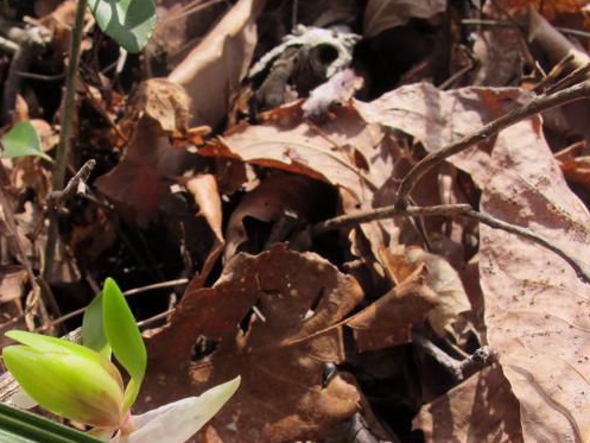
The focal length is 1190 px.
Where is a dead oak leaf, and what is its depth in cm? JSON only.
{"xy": [261, 349], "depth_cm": 31.0}
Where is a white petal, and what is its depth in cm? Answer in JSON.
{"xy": [175, 422], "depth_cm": 25.6}
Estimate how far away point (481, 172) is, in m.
0.334
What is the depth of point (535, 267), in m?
0.313
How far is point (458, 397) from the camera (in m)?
0.303
